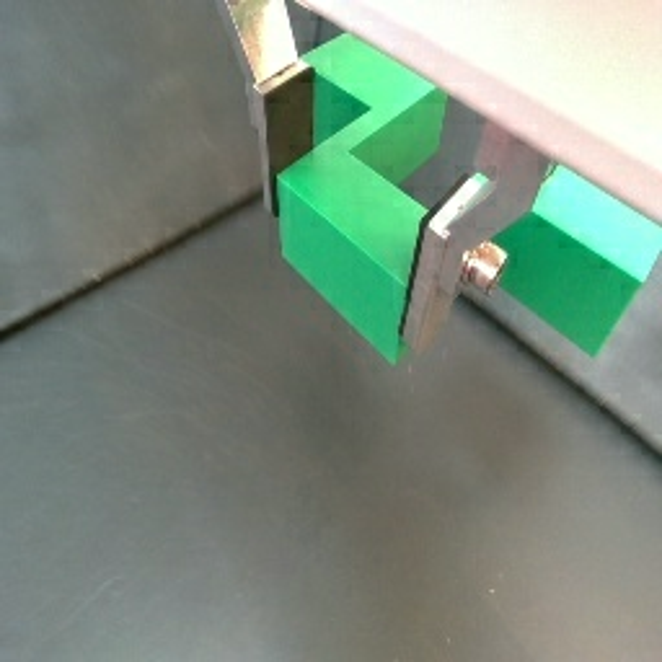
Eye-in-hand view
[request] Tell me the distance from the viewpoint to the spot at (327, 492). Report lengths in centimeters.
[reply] 20.3 cm
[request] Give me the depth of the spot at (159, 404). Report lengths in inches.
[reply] 8.8 in
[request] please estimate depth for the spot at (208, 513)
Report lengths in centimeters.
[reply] 19.3 cm
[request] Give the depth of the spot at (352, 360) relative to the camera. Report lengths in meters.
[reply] 0.249 m
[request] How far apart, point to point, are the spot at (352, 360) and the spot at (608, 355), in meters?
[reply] 0.149 m
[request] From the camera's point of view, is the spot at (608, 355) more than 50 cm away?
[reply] no
